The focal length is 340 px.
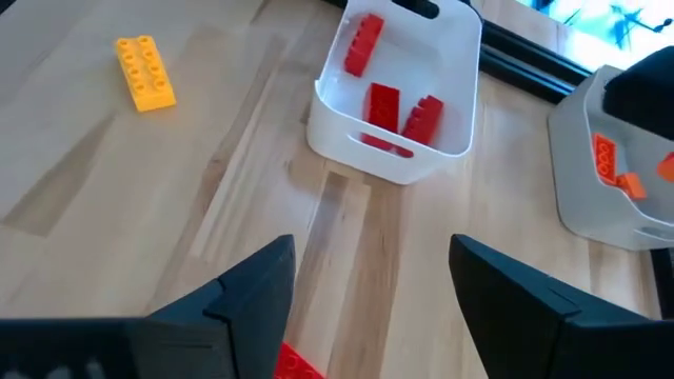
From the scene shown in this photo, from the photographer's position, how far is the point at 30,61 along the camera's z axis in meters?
0.284

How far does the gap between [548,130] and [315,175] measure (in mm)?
326

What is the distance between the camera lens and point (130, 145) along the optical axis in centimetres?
28.2

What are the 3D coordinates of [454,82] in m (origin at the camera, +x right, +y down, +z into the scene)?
(0.121, -0.117, 0.367)

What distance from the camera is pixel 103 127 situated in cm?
28.2

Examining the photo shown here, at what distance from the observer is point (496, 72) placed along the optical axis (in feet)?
1.465

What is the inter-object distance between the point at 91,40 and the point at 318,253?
28.3cm

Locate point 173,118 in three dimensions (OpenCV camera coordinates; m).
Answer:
(-0.151, -0.064, 0.302)

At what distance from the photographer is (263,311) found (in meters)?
0.075

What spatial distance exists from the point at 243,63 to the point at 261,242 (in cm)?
18.6

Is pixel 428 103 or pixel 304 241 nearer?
pixel 304 241

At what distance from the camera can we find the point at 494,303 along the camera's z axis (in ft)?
0.263

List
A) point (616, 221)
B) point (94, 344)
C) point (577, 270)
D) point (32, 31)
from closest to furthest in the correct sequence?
point (94, 344) < point (32, 31) < point (616, 221) < point (577, 270)

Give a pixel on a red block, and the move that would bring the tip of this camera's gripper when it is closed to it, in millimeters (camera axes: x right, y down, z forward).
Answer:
[300,362], offset (-41, 105, 134)

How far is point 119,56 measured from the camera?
29.1 cm

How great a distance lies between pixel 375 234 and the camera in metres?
0.318

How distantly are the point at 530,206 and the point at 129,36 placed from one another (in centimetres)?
45.1

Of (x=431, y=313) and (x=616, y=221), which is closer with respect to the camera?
(x=431, y=313)
